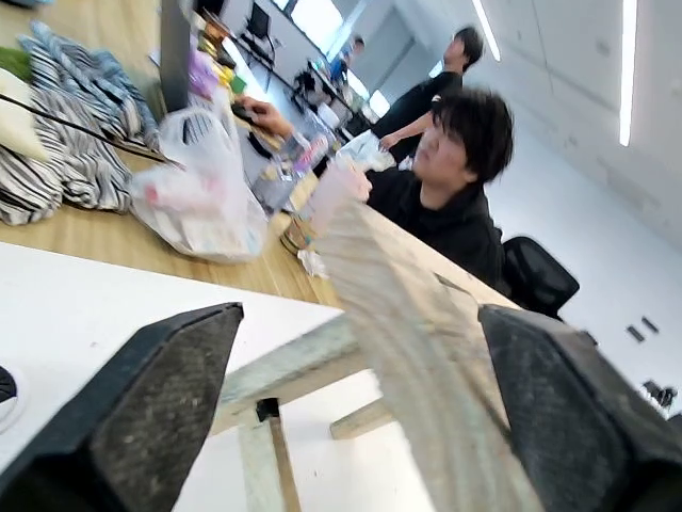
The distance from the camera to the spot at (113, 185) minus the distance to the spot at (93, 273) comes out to seventy-eight millimetres.
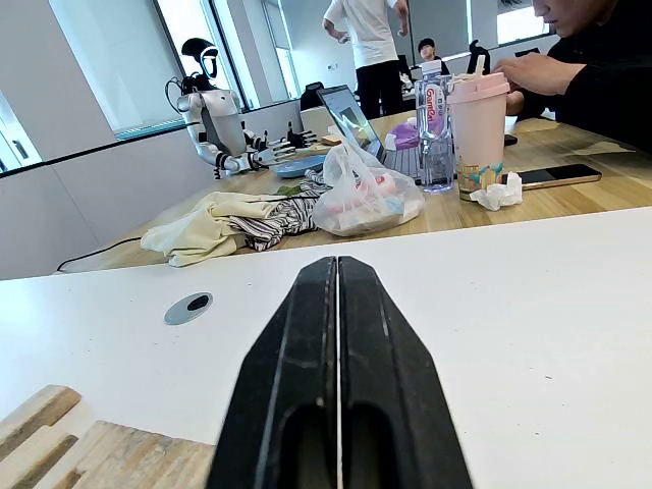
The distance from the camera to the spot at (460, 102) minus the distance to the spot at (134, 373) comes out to one hundred thirty-seven millimetres.
